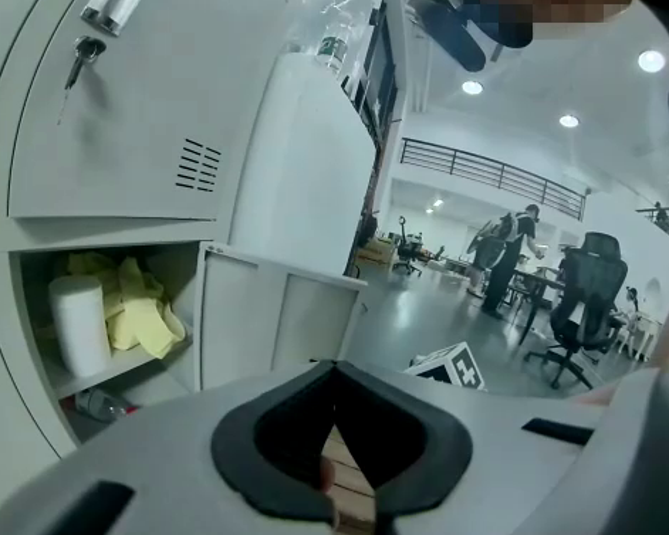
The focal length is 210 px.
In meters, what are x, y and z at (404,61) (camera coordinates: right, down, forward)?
(1.525, -4.418, 3.357)

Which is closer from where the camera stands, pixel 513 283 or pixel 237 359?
pixel 237 359

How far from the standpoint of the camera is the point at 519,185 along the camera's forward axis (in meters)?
4.605

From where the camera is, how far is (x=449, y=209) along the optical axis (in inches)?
203.49

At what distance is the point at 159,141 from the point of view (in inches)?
6.80

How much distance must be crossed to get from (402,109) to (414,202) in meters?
2.426

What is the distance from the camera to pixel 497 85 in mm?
3324

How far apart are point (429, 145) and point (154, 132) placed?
21.028ft

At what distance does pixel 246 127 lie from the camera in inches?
11.29

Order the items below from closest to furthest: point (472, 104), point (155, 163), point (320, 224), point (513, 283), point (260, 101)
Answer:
point (155, 163)
point (260, 101)
point (320, 224)
point (513, 283)
point (472, 104)

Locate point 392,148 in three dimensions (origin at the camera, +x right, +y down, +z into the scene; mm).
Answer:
(1498, -3038, 4909)

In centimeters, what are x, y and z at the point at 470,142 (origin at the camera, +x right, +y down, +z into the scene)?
(372.4, -335.7, 471.4)

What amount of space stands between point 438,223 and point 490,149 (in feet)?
8.616

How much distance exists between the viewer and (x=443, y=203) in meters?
5.174

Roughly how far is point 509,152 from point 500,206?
1.560 m

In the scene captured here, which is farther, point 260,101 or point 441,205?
point 441,205

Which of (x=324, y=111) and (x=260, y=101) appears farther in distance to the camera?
(x=324, y=111)

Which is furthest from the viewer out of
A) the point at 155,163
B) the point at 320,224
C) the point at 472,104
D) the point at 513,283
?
the point at 472,104

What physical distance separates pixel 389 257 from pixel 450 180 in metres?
2.914

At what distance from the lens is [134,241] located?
0.192 m

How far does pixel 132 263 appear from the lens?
36.9 cm

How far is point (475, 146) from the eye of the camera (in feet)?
15.430

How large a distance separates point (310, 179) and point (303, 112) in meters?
0.131
